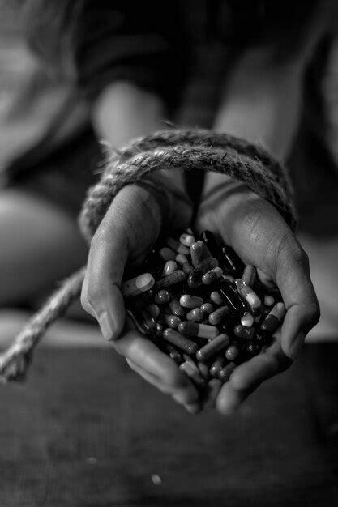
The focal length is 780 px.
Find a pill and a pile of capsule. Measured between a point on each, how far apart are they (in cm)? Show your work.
Pill: pixel (198, 330), depth ~ 42.8 cm
Pile of capsule: pixel (203, 305), depth ~ 43.5 cm
Gap in the image plane ~ 1.3 cm
Depth gap = 43.5 - 42.8 = 0.7 cm
Distance = sqrt(gap in the image plane**2 + depth gap**2) = sqrt(1.3**2 + 0.7**2) = 1.5 cm
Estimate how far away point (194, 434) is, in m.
0.54
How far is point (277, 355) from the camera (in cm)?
39.4
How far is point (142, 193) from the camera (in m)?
0.44
